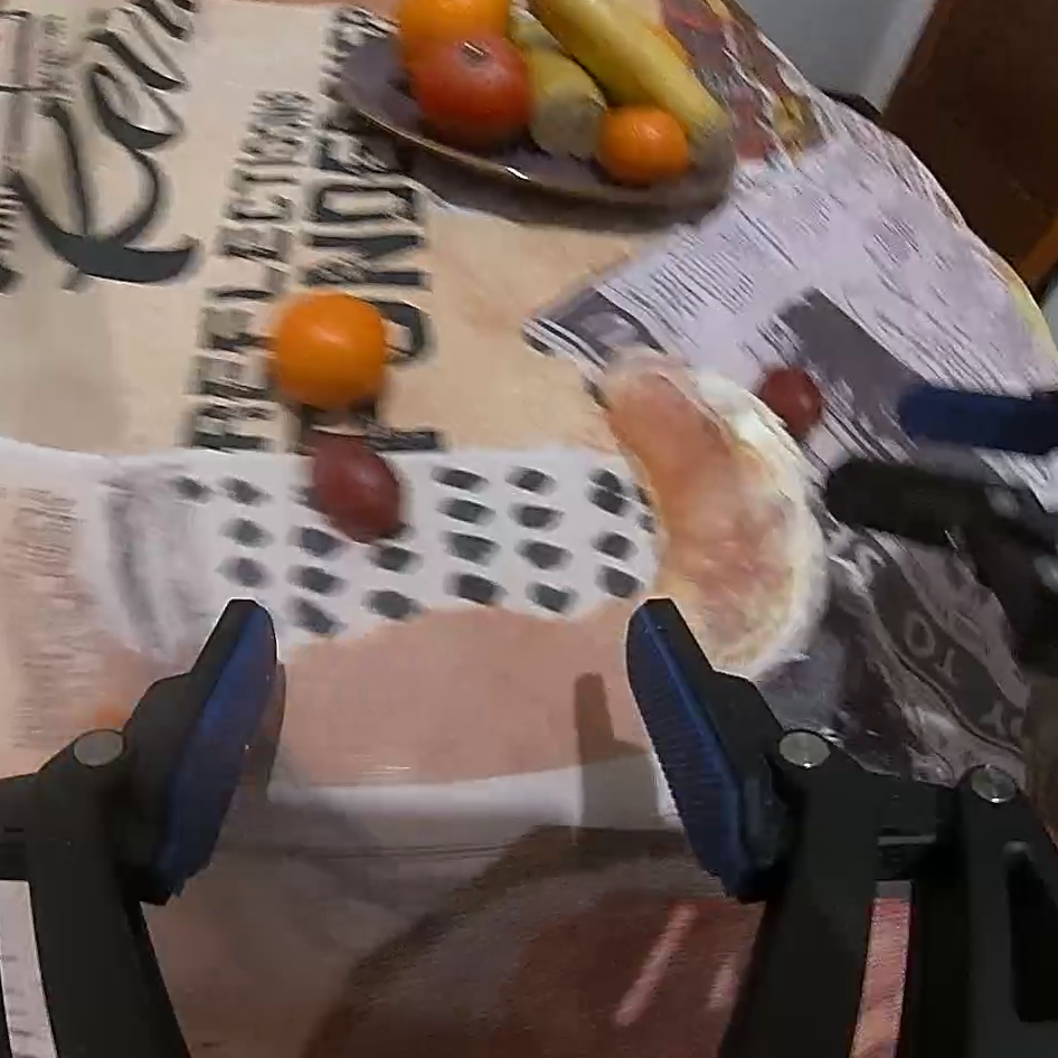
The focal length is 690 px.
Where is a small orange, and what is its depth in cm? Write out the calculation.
Location: (331, 349)
Edges: (328, 292), (328, 409)
Span in the image = 409 - 292 = 117 px
Real span ≈ 3.2 cm
Depth = focal length × real span / span in the image = 690 × 3.2 / 117 = 18.9 cm
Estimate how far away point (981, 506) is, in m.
0.112
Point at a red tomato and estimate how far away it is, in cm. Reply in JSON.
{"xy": [474, 92], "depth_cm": 24.5}
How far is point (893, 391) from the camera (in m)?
0.235
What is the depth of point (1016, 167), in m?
1.357
